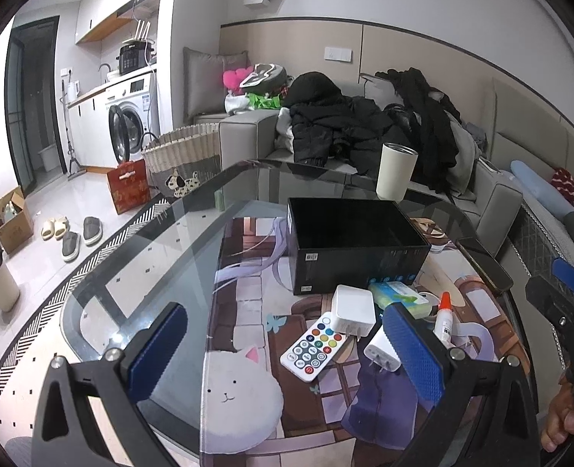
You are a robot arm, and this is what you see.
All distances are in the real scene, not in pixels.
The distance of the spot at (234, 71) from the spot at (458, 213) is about 1415 millimetres.
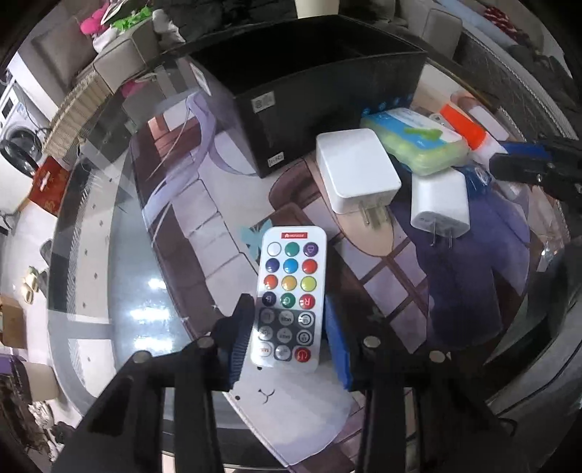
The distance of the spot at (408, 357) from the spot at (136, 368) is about 98 millimetres.
